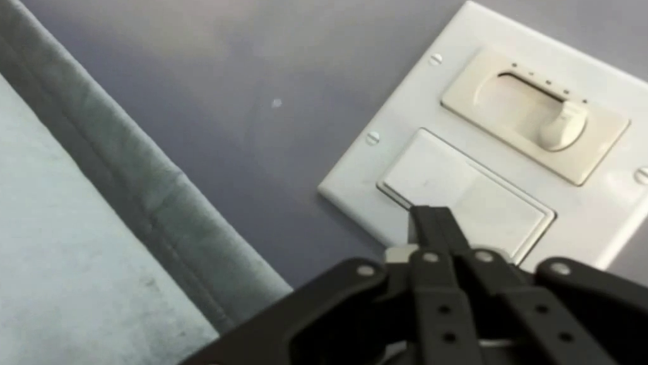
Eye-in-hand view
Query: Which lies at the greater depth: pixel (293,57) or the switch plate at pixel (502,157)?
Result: pixel (293,57)
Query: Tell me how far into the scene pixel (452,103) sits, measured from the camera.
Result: roughly 19.5 centimetres
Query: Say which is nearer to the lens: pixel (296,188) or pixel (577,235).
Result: pixel (577,235)
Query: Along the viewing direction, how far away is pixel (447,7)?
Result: roughly 21.7 centimetres
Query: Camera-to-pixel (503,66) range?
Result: roughly 19.2 centimetres
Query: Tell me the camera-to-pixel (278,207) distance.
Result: roughly 21.8 centimetres
